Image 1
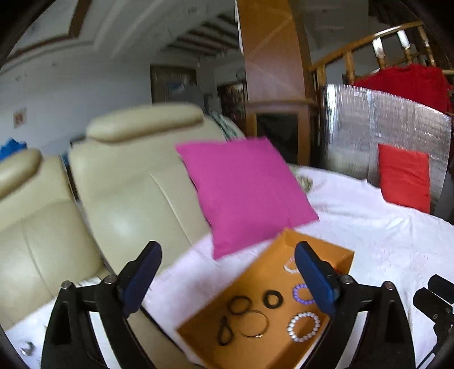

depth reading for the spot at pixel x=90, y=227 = 38.3 centimetres
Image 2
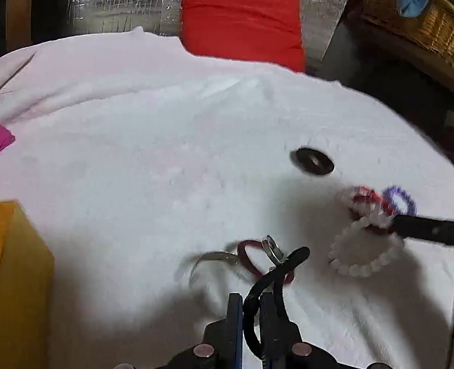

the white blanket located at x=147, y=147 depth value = 27.2 centimetres
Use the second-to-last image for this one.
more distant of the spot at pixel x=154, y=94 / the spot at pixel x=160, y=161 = the spot at pixel x=154, y=94
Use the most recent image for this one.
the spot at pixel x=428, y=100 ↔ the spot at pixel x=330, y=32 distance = 47.9 centimetres
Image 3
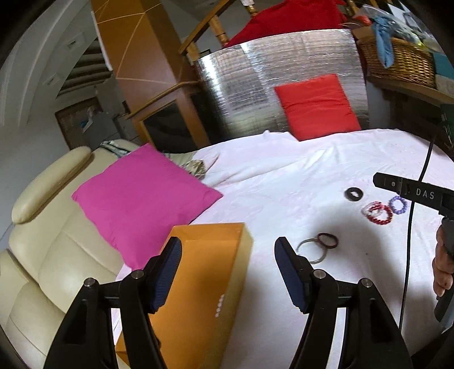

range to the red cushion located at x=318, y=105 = 73.9 centimetres
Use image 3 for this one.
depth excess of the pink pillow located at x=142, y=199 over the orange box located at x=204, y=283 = 14.4 centimetres
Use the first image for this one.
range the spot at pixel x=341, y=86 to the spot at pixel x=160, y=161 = 110.9 centimetres
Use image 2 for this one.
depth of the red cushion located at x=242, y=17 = 67.6 centimetres
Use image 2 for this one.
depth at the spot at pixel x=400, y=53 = 65.6 centimetres
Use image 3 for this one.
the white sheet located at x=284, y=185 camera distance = 51.1 centimetres
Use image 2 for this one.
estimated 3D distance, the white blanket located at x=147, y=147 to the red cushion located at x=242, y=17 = 64.0 centimetres
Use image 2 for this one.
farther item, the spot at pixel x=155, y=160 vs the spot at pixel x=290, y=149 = the spot at pixel x=290, y=149
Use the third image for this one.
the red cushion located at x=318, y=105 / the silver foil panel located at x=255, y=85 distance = 38.4 centimetres
